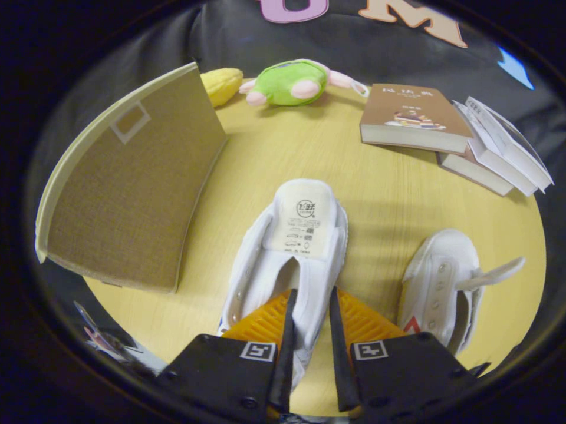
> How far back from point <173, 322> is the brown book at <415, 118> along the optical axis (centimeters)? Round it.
3
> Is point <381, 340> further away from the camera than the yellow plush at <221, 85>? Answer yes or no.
No.
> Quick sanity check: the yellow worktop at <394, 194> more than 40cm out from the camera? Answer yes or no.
No.
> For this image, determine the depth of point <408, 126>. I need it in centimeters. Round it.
19
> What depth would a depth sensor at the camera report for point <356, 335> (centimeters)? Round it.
7
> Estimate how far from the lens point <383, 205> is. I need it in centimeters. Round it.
20
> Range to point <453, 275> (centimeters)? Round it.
10
